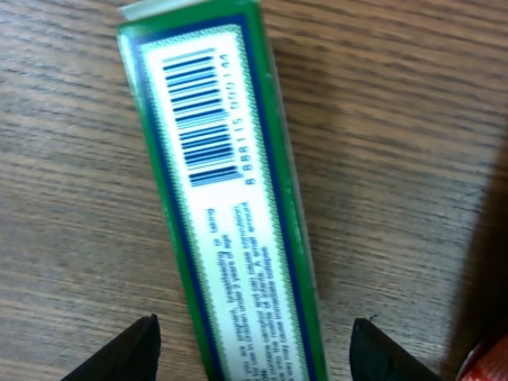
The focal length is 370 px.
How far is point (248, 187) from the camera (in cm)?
6.9
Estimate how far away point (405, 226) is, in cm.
10.5
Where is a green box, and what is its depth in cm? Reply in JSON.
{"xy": [193, 41], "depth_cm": 6.4}
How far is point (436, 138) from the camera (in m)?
0.100
